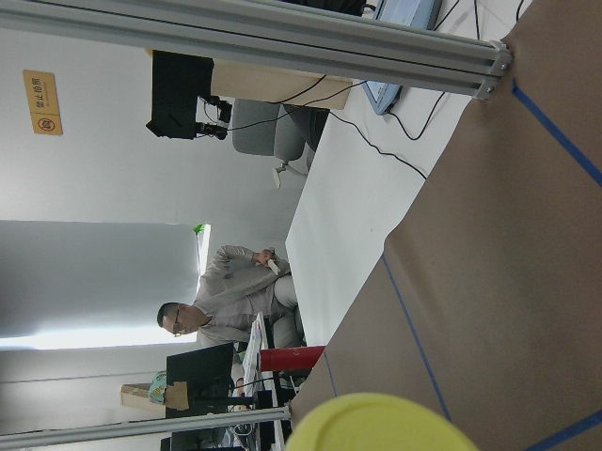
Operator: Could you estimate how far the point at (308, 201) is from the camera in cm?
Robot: 158.0
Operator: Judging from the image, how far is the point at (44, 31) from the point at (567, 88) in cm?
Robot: 53.5
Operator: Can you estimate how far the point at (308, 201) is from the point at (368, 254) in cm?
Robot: 50.0
